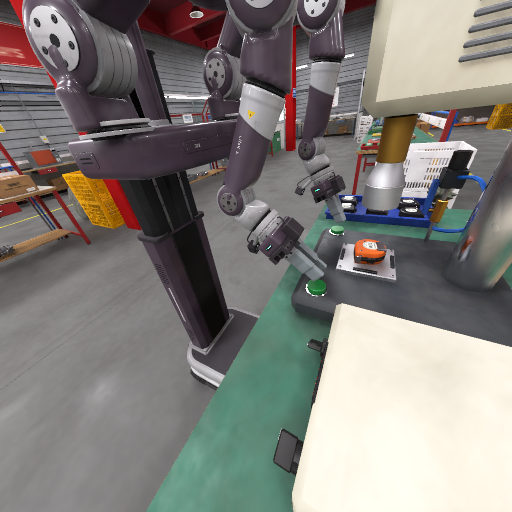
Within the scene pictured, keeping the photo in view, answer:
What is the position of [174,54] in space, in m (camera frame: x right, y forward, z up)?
(-3.527, 8.613, 8.719)

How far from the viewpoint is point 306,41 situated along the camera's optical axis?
9.654 metres

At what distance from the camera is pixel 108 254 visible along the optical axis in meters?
2.523

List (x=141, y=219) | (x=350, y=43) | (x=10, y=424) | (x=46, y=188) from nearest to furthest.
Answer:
1. (x=141, y=219)
2. (x=10, y=424)
3. (x=46, y=188)
4. (x=350, y=43)

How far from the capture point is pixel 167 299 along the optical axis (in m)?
1.723

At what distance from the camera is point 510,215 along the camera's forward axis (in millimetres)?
313

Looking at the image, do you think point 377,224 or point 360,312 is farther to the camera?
point 377,224

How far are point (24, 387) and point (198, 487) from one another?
5.655 ft

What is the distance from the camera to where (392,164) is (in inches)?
14.18

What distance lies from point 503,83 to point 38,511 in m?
1.771

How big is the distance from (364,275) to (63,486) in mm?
1469

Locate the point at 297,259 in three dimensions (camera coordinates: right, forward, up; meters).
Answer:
(0.083, 0.397, -0.007)

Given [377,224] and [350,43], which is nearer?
[377,224]

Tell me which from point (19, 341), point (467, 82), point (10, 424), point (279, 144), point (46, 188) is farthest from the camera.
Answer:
point (279, 144)

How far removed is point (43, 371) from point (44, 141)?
747.0cm

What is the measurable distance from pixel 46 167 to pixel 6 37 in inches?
120.05

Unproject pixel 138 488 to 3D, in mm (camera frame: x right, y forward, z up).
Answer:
(-482, 816, -953)

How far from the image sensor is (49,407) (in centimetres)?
110.9

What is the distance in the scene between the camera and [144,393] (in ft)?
3.656

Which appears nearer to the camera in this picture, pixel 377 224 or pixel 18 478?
pixel 377 224

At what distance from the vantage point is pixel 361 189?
3.479 metres

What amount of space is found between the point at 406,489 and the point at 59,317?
2373mm

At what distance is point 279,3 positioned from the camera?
231 mm
